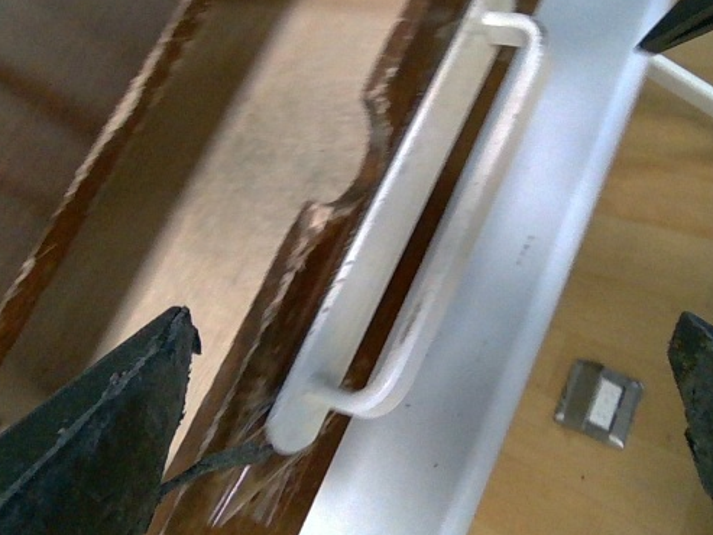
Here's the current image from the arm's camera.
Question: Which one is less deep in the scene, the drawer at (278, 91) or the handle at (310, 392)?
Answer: handle

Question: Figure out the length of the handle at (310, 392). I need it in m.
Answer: 0.160

